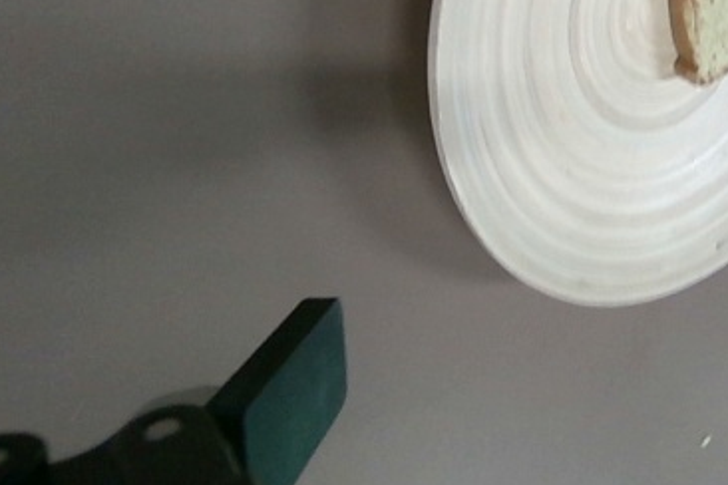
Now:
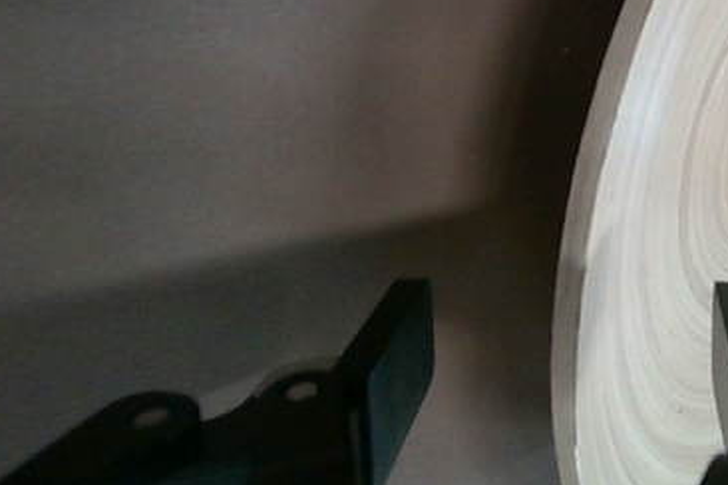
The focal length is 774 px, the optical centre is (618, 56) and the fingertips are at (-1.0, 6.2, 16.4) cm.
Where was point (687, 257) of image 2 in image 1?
[579, 71]
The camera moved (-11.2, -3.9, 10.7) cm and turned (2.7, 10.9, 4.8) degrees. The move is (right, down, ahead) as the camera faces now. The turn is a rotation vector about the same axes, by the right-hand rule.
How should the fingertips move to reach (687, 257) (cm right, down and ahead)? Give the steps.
Same point in image 1: (579, 71)
Lens distortion: small
Without the rotation = (579, 71) rotated by (-2.7, -10.9, -4.8) degrees = (431, 118)
Parallax in x = 431 - 687 = -256 px
Pixels from centre = 431 - 618 = -187 px
Depth = (focal length · move right - pixels from centre · move ahead) / parallax = (774 · (-11.2) - (-187) · 10.7) / (-256) = (-8668.8 - (-2000.9)) / (-256) = -6667.9 / (-256) = 26.0 cm
Right of the camera = (x - centre x) · depth / focal length = (687 - 618) · 26.0 / 774 = 2.3 cm
Down from the camera = (y - centre y) · depth / focal length = (257 - 56) · 26.0 / 774 = 6.8 cm
Offset = (right, down, depth) - fingertips = (2.3, 6.8, 26.0) - (-1.0, 6.2, 16.4) = (3.3, 0.6, 9.6) cm
Between the fingers? no
